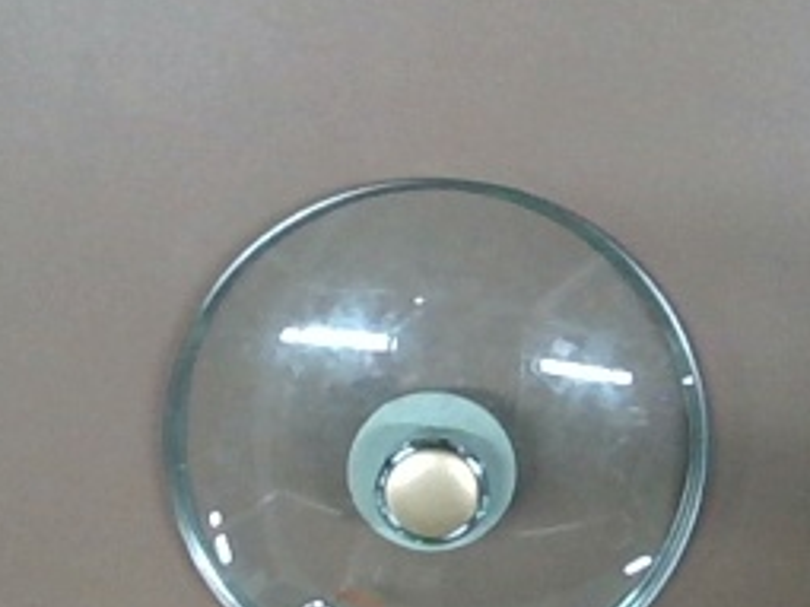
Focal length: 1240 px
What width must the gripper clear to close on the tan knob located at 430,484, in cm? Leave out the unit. 3.9
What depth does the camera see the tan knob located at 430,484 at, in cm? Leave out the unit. 48.8
